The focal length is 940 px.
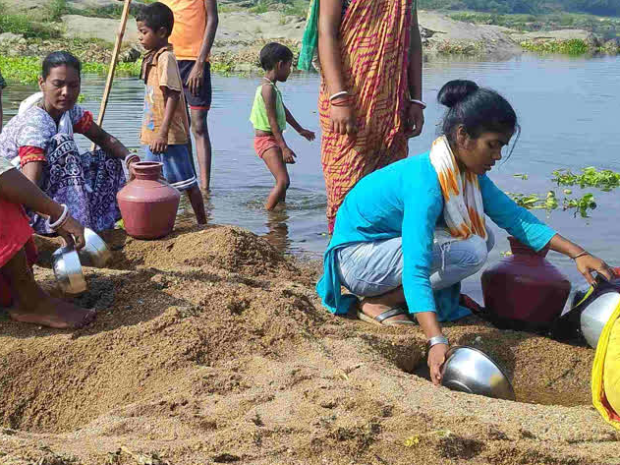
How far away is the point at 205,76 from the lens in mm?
6744

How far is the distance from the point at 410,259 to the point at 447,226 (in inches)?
17.0

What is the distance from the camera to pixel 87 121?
5.06 metres

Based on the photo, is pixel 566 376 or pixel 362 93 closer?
pixel 566 376

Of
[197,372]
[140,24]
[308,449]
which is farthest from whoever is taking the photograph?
[140,24]

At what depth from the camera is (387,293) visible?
165 inches

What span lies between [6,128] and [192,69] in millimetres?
1932

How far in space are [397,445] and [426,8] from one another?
180 ft

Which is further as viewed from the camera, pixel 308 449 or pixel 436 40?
pixel 436 40

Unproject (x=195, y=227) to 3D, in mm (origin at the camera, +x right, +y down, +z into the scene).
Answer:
(-686, -29, 5577)

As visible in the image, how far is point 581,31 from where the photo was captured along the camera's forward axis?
3101cm

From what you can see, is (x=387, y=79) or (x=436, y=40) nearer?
(x=387, y=79)

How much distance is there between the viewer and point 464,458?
2753 millimetres

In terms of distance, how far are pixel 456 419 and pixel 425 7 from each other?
57.2 m

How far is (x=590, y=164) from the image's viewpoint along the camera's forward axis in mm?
8867

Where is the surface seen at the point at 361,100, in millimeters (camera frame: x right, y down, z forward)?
(257, -663, 4743)

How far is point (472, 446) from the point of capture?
2807mm

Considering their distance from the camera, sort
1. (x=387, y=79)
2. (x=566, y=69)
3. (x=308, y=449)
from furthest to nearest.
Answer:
1. (x=566, y=69)
2. (x=387, y=79)
3. (x=308, y=449)

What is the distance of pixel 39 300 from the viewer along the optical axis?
12.2 ft

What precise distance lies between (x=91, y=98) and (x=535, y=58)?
1461 centimetres

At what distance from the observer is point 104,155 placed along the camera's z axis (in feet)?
17.3

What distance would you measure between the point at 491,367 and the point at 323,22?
6.94 ft

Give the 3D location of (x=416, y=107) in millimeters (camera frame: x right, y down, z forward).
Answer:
(555, -652, 4928)
